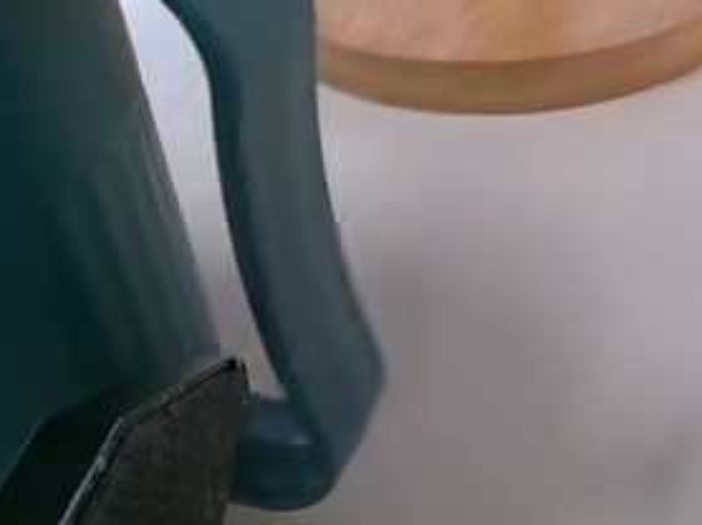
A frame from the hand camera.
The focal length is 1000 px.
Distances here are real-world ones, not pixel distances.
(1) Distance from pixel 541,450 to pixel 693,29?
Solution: 13.1 cm
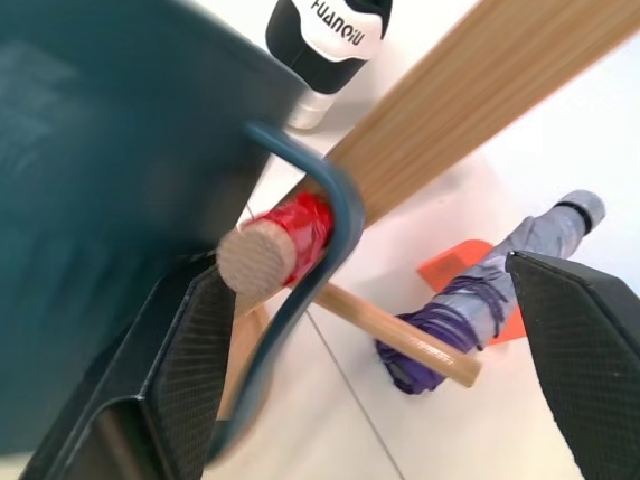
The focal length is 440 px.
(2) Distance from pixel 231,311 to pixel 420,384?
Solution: 24.8 cm
